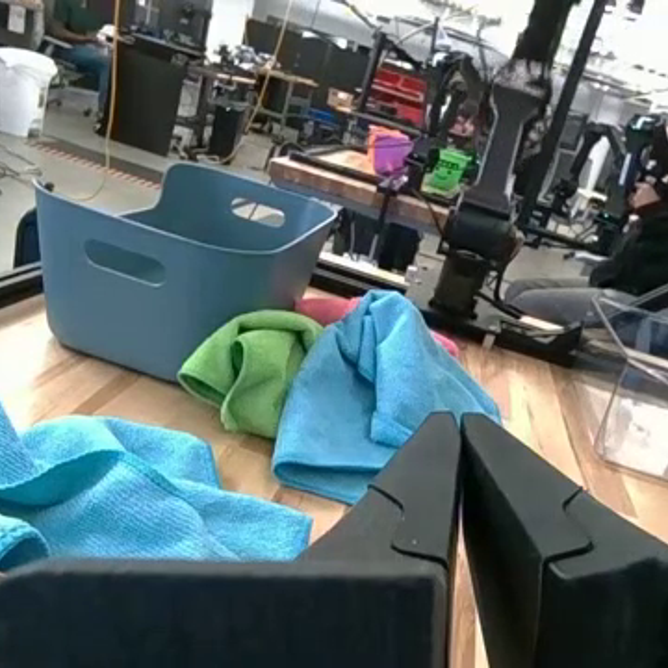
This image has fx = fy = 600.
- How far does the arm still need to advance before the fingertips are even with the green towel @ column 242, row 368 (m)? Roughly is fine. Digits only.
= 0.29
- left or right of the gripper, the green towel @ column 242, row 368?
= left
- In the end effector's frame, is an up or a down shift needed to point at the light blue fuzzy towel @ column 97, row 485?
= down
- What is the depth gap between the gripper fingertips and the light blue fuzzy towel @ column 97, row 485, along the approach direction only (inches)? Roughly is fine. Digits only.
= 5
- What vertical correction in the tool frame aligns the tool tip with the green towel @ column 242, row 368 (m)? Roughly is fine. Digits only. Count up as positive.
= -0.11
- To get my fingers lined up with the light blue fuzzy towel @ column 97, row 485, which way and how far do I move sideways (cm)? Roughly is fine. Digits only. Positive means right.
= -15
